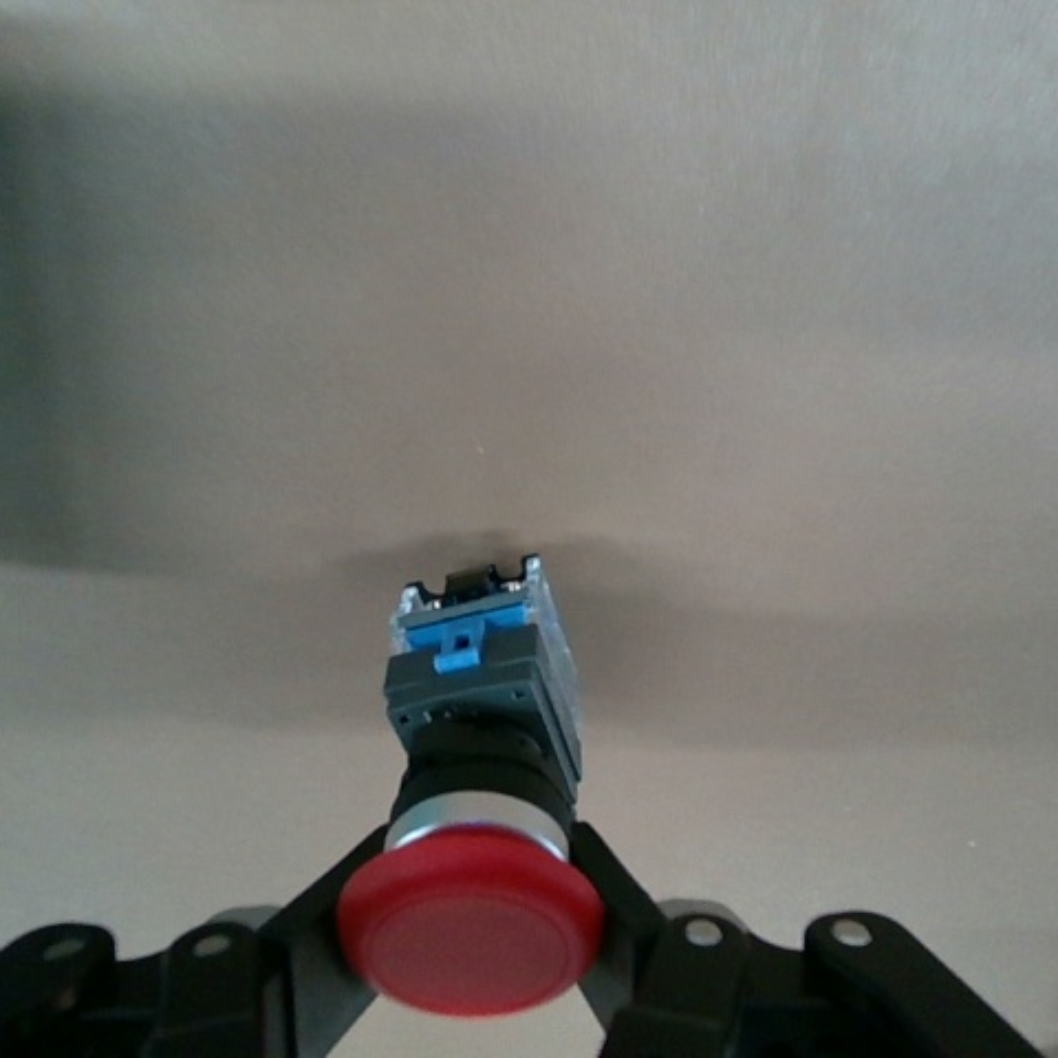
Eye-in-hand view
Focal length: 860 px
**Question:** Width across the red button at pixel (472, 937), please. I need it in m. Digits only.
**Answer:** 0.038

